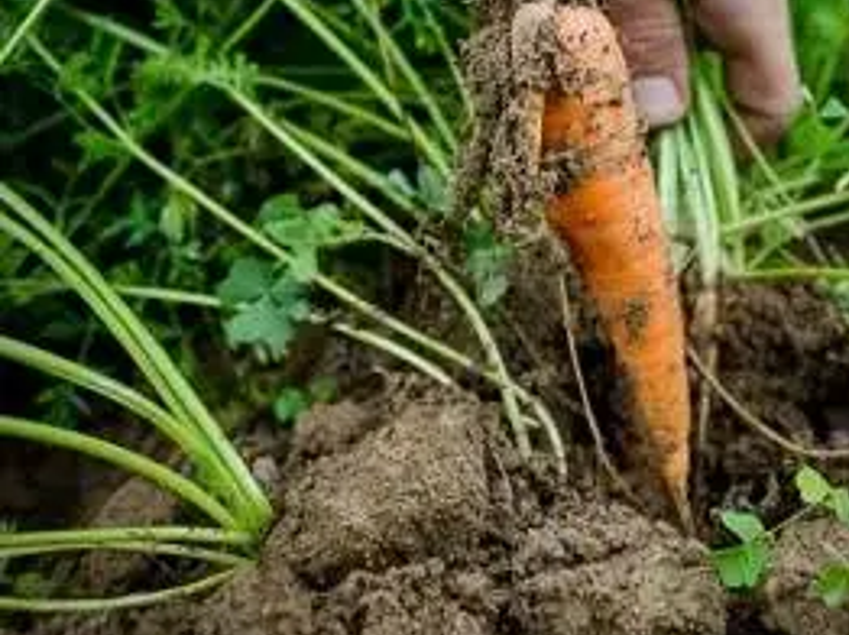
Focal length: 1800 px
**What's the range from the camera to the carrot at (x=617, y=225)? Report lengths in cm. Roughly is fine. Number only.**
55

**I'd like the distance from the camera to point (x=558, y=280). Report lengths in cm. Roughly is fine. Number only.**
56

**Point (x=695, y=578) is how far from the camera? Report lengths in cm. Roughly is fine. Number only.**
47

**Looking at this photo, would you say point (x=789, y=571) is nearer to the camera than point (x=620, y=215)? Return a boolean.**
True

